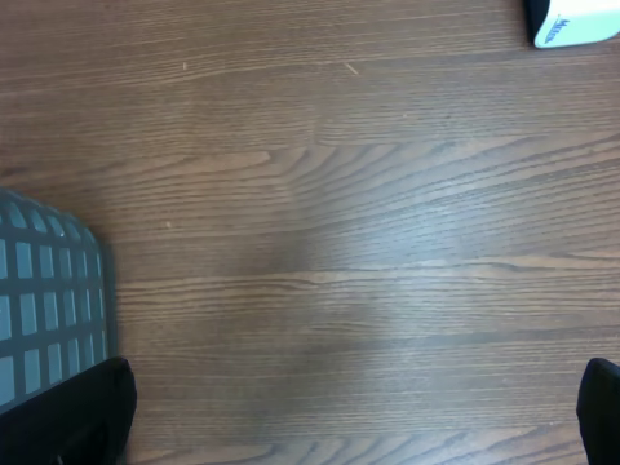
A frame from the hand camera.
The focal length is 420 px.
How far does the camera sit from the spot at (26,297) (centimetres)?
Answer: 29.1 centimetres
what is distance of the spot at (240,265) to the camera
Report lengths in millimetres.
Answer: 424 millimetres
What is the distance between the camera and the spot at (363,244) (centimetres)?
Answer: 41.2 centimetres
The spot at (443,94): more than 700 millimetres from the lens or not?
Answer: no
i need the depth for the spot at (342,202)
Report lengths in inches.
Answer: 16.5 inches
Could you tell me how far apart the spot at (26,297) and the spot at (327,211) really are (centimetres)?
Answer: 24.8 centimetres
